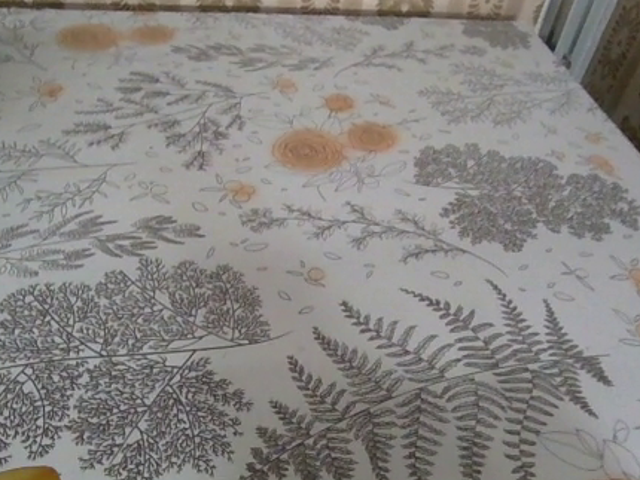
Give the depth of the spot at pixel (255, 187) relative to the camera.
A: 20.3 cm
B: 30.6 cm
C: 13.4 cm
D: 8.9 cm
B

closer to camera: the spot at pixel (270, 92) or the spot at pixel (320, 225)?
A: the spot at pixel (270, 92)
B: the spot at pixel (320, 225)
B

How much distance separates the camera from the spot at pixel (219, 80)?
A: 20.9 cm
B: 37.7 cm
B

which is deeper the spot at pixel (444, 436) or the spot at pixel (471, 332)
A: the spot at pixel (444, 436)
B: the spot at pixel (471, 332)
B

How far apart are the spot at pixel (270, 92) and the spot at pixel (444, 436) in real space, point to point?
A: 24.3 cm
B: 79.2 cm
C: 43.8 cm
A

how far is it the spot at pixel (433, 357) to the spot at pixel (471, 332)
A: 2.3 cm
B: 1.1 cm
A

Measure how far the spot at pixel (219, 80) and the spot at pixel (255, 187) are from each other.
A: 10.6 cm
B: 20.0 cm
A

